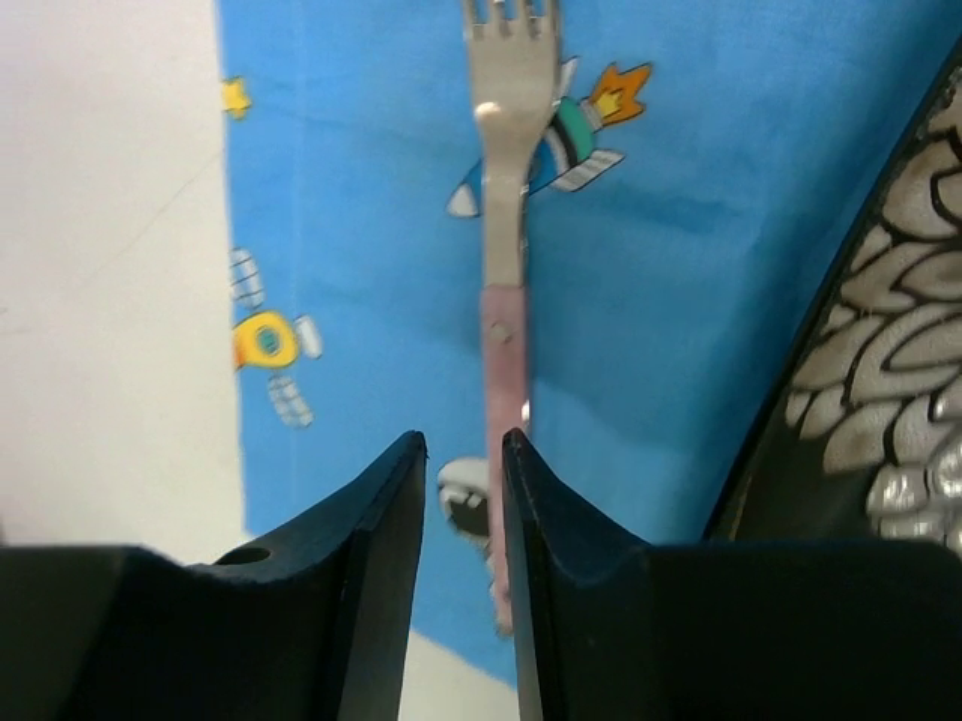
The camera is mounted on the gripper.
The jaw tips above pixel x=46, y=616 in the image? yes
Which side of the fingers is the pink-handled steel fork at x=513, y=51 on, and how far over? right: 12 millimeters
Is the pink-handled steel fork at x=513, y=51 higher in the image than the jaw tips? yes
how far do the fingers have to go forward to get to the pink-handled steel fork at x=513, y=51 roughly 61 millimeters
